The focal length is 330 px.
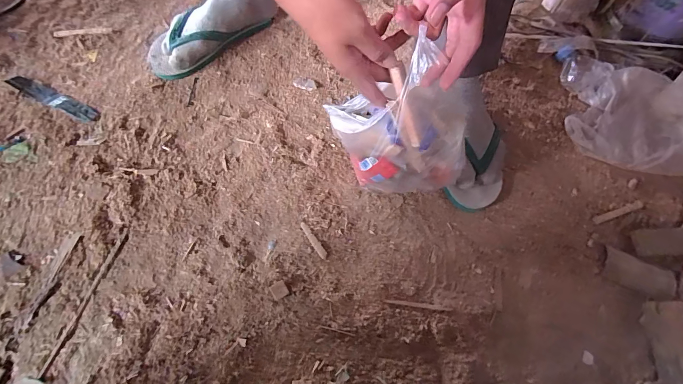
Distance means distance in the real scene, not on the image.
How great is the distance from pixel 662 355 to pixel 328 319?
473 millimetres

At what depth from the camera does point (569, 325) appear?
0.50 m

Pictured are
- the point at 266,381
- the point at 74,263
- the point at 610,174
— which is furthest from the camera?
the point at 610,174

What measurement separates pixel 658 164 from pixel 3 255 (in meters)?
1.12

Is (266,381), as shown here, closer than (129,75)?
Yes

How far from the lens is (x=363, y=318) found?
1.574 feet

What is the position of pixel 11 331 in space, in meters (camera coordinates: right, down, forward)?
(-0.476, 0.201, 0.469)

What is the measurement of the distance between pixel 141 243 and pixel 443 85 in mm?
502

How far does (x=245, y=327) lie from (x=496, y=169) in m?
0.48

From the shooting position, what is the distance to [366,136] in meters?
0.45

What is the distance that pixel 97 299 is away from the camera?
0.49m

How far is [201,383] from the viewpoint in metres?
0.45

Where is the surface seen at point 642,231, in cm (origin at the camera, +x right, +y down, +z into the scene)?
(51.7, 6.7, 55.9)

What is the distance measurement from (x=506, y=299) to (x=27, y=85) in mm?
927

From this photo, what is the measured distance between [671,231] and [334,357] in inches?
23.92

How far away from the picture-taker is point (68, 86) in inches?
24.67

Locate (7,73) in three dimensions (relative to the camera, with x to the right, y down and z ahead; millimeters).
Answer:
(-634, -225, 616)

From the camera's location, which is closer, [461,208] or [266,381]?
[266,381]

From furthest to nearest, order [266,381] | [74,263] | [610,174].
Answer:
[610,174] → [74,263] → [266,381]

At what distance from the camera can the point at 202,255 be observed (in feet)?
1.70

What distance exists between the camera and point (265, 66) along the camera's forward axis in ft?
2.23

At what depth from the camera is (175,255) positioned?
1.703 ft
